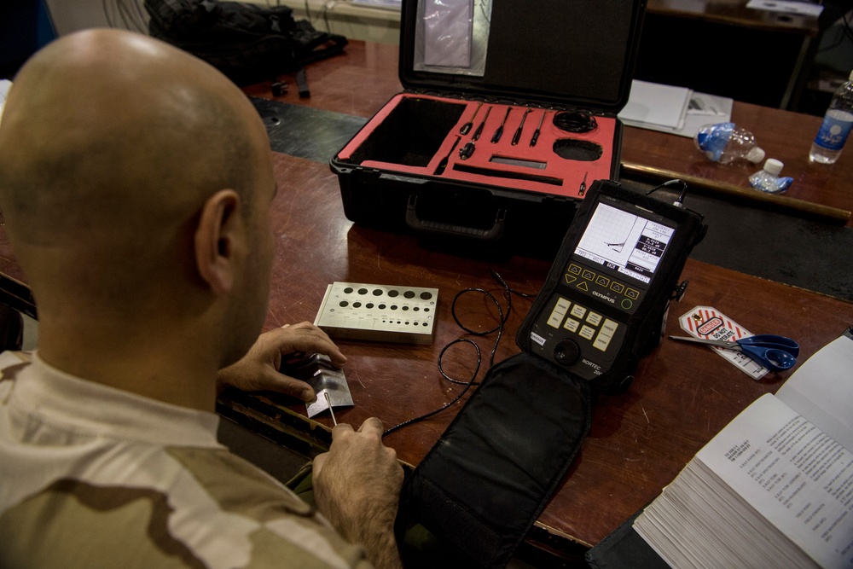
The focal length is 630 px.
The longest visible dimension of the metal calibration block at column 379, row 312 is 16.2 cm.
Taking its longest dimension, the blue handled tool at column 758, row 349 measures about 17.2 cm.
